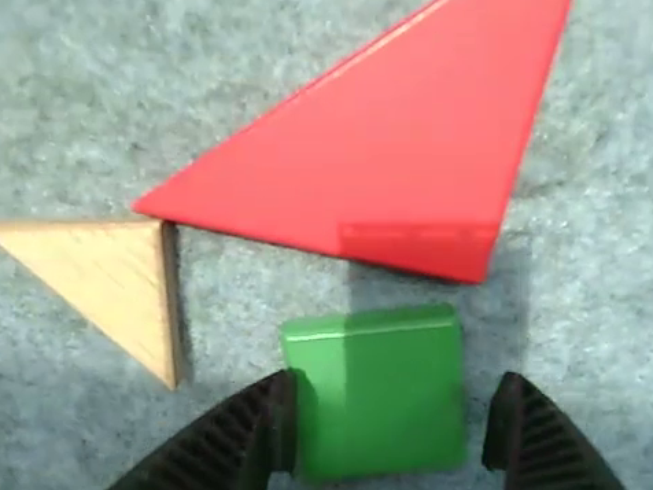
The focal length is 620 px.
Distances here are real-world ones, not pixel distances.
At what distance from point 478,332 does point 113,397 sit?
81mm

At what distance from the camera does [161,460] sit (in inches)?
3.61

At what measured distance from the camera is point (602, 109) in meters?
0.12

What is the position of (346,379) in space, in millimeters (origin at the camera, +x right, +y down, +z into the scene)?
(4, 27, 123)

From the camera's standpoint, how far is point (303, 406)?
125 millimetres

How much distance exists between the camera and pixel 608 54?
115 mm

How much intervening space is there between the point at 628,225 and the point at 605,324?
0.02 metres

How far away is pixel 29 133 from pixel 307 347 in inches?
2.67

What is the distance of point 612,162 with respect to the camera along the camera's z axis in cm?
12.0

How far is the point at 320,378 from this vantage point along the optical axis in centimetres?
12.3

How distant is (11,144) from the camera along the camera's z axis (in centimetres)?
12.3

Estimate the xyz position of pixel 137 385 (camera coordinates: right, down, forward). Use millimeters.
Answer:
(-42, 31, 136)

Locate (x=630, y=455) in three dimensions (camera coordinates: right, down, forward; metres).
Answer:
(0.069, 0.048, 0.138)

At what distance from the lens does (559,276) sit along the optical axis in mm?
127

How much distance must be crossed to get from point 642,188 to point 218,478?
0.10m

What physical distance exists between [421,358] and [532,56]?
0.06 meters

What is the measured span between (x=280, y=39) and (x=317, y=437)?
0.257 ft

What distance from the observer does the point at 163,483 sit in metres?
0.09
